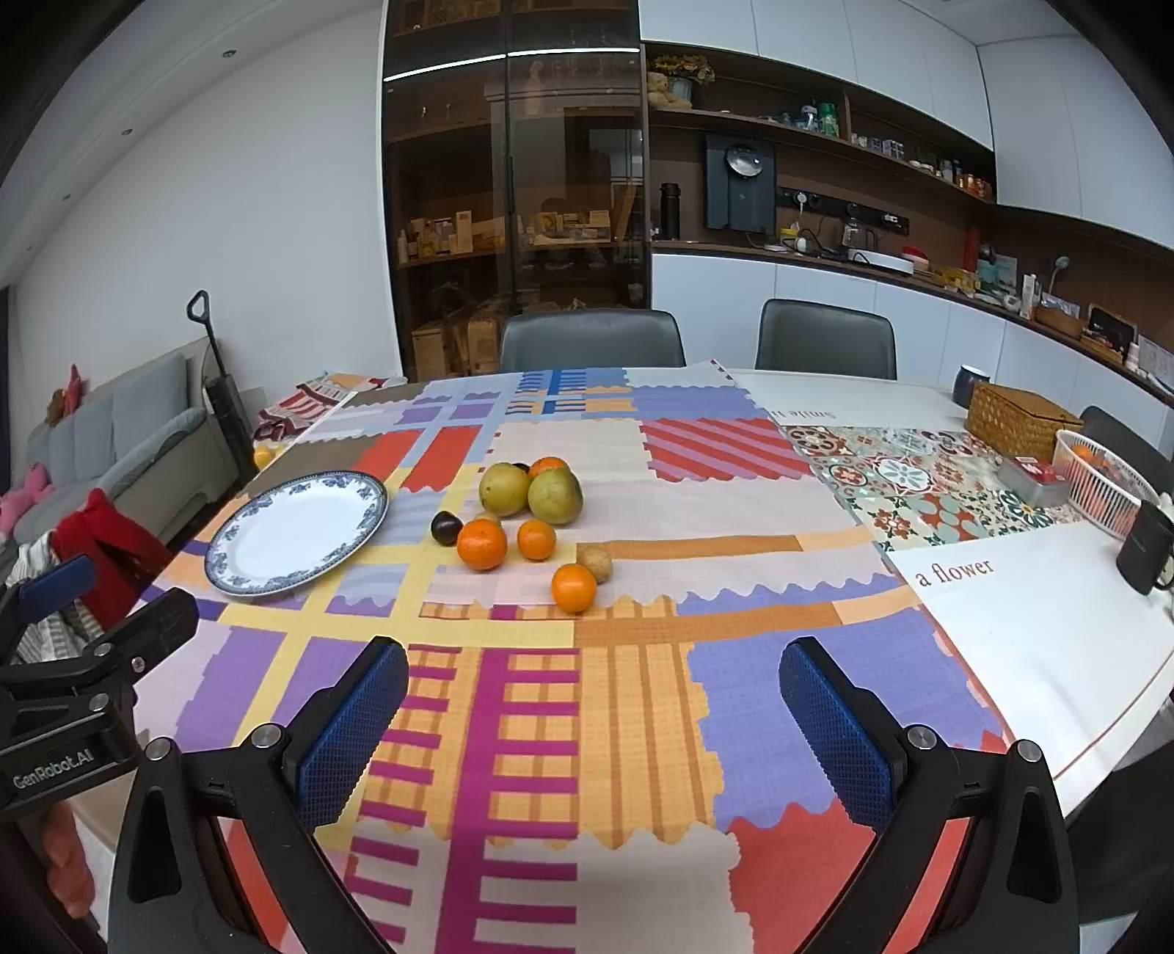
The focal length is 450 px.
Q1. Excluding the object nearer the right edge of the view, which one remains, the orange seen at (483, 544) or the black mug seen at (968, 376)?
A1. The orange

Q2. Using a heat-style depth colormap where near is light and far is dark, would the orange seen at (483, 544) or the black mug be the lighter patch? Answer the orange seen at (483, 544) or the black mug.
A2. The orange

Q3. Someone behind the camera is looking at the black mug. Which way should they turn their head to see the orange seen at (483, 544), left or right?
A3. Left

